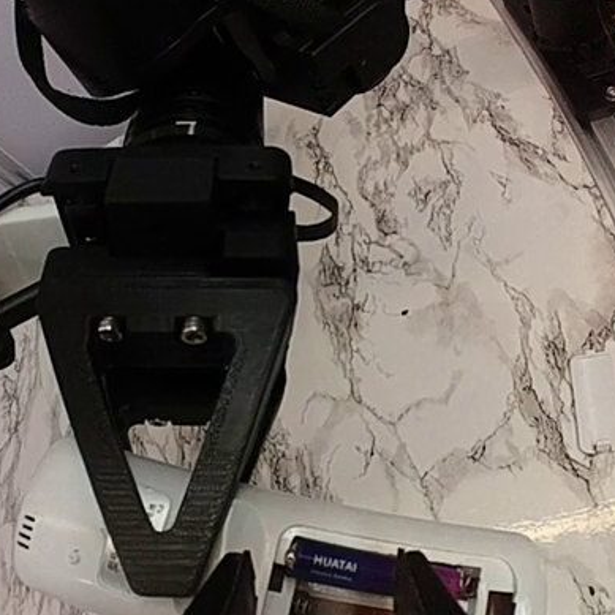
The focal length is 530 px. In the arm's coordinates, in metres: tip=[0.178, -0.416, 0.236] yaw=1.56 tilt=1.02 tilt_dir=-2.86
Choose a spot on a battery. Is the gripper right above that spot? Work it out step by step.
Battery: at (334, 565)
Spot straight below the gripper: (371, 576)
Error right in the image ≈ -0.008 m
Error up in the image ≈ 0.003 m
Image right, in the arm's axes = (cos(yaw), sin(yaw)) = (cos(1.56), sin(1.56)) = (0.011, 1.000)
Image up, in the arm's axes = (-sin(yaw), cos(yaw)) = (-1.000, 0.011)
Move = error right × image right + error up × image up = -0.008 × (0.011, 1.000) + 0.003 × (-1.000, 0.011) = (-0.003, -0.008) m
Target = tip + move = (0.178, -0.416) + (-0.003, -0.008) = (0.175, -0.424) m
Distance to move = √((-0.003)² + (-0.008)²) = 0.009 m
Lined up (within 0.02 m)? 0.009 < 0.02, so yes
